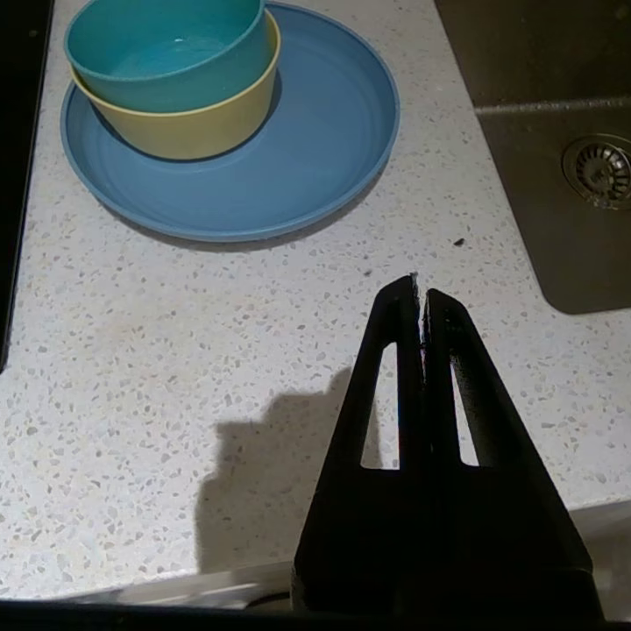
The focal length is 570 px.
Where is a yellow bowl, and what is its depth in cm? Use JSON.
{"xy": [193, 134], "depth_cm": 32.4}
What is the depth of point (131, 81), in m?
0.291
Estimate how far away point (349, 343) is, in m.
0.305
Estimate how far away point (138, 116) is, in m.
0.305
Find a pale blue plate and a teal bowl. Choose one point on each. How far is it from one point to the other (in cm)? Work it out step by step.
Pale blue plate: at (243, 195), depth: about 34.2 cm
Teal bowl: at (166, 55), depth: about 37.1 cm
Gap across the image: about 11.4 cm
Depth gap = 37.1 - 34.2 = 2.9 cm
Straight-line distance = sqrt(gap across the image^2 + depth gap^2) = sqrt(11.4^2 + 2.9^2) = 11.8 cm
